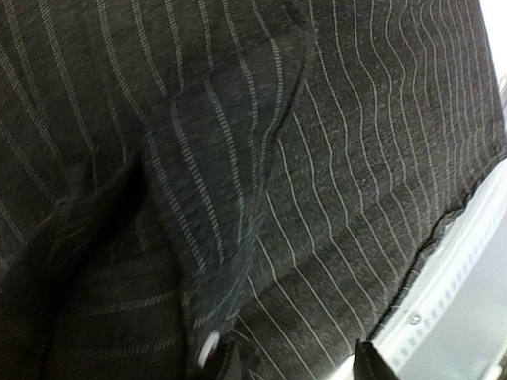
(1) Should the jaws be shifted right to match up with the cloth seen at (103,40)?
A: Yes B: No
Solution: B
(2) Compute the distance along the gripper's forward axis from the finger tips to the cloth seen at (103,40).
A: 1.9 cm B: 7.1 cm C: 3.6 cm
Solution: C
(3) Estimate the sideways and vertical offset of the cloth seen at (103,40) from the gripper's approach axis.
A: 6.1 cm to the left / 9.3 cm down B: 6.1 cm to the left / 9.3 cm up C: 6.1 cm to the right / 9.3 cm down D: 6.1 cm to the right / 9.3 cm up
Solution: B
